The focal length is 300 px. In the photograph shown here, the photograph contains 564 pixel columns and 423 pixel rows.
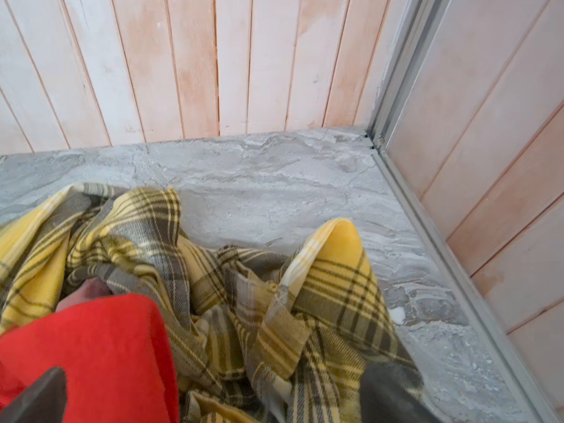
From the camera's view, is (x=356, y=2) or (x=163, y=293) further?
(x=356, y=2)

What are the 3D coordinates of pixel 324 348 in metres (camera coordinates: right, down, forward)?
(0.028, 0.095, 0.237)

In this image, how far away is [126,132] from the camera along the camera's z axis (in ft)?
1.60

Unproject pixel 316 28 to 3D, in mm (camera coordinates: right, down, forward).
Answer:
(43, -249, 459)

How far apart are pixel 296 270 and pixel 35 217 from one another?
0.23 m

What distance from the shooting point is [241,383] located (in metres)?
0.24

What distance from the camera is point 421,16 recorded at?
454mm

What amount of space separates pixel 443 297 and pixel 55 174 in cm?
54.8

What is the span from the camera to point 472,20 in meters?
0.42

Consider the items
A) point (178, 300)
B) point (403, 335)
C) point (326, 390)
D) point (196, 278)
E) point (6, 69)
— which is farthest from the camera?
point (6, 69)

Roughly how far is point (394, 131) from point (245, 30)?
0.30 metres

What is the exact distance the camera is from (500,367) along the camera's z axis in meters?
0.33

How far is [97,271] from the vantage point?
0.21 meters

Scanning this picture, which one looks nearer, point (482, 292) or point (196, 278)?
point (196, 278)

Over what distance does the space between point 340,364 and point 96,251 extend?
209mm

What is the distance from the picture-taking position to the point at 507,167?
397 millimetres

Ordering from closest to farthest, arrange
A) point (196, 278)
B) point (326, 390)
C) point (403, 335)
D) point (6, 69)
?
point (326, 390), point (196, 278), point (403, 335), point (6, 69)

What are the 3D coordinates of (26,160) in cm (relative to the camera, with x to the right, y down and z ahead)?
(-43.0, -8.1, 42.4)

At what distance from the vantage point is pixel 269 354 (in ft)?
0.70

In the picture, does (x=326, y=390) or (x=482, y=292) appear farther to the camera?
(x=482, y=292)

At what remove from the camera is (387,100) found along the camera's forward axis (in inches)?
21.30

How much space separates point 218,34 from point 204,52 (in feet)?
0.10

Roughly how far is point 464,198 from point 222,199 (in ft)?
1.04
